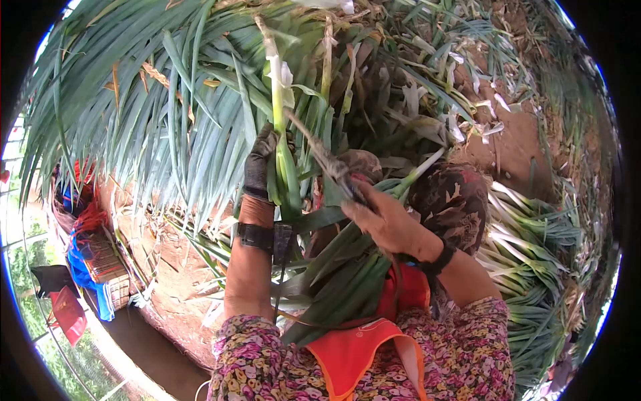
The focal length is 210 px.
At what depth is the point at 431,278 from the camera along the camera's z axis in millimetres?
303

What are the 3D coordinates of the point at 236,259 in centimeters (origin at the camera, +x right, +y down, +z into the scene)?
(-12.3, 9.2, 30.5)

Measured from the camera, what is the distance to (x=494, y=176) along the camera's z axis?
629mm

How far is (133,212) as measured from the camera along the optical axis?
0.461 metres

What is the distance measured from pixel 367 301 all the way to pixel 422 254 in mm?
143

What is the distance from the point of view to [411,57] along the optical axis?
664 mm

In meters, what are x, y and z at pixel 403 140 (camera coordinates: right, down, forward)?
(0.299, -0.207, 0.617)

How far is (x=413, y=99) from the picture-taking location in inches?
22.87

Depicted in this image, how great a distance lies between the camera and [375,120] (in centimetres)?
63.9

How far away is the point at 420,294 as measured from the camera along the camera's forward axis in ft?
1.029

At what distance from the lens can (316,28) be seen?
40.3 cm

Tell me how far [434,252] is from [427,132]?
1.697 ft

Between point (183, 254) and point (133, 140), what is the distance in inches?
23.32

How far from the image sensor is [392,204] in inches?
9.99

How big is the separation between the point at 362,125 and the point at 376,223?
0.520 metres

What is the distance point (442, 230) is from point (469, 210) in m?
0.064

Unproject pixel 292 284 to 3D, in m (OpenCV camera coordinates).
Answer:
(-0.035, 0.137, 0.323)

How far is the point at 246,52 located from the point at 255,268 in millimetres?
469
